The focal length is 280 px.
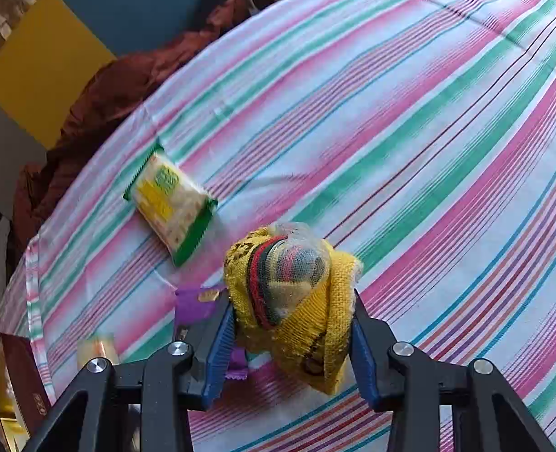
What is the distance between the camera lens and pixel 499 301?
0.355 ft

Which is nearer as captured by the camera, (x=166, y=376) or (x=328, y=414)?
(x=166, y=376)

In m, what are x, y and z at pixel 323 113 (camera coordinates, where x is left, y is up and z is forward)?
(-0.034, 0.085, 0.197)

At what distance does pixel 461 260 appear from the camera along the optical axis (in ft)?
0.411

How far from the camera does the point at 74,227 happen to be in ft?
0.957

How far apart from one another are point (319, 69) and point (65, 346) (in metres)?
0.393

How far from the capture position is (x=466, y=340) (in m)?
0.110

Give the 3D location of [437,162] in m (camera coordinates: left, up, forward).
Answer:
(-0.098, 0.039, 0.149)

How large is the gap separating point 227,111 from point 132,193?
11.6 cm

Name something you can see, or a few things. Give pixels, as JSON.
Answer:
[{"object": "dark red box", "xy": [23, 376]}]

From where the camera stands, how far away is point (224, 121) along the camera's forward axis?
236 millimetres

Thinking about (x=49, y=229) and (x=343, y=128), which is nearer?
(x=343, y=128)

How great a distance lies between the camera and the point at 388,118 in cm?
17.3

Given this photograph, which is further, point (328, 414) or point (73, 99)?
point (73, 99)

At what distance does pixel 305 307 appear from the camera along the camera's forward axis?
100 mm

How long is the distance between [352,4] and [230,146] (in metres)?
0.225

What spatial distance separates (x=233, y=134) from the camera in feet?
0.738

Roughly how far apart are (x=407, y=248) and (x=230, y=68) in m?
0.254
